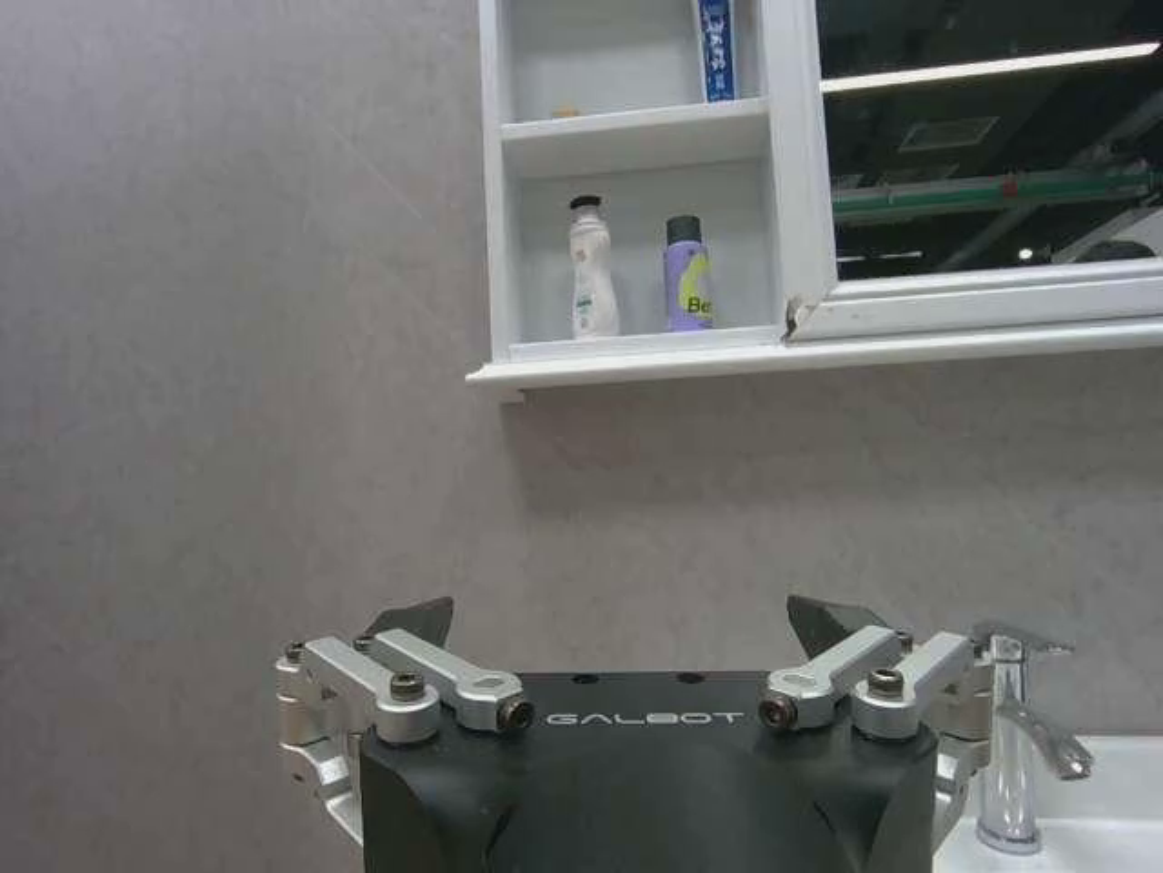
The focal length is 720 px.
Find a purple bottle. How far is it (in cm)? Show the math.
Pixel: (684, 262)
Endpoints: (682, 217), (691, 329)
Size in the image = √((691 - 682)² + (329 - 217)²) = 112 px
True size ≈ 10.9 cm
Depth = focal length · true size / size in the image = 720 · 10.9 / 112 = 70.1 cm
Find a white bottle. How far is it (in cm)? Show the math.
Pixel: (595, 304)
Endpoints: (593, 195), (596, 335)
Size in the image = √((596 - 593)² + (335 - 195)²) = 140 px
True size ≈ 13.5 cm
Depth = focal length · true size / size in the image = 720 · 13.5 / 140 = 69.4 cm
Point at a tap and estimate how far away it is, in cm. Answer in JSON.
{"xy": [1007, 822], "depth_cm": 60.7}
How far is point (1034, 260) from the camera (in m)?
0.648
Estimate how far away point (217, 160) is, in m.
0.818
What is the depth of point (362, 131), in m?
0.798
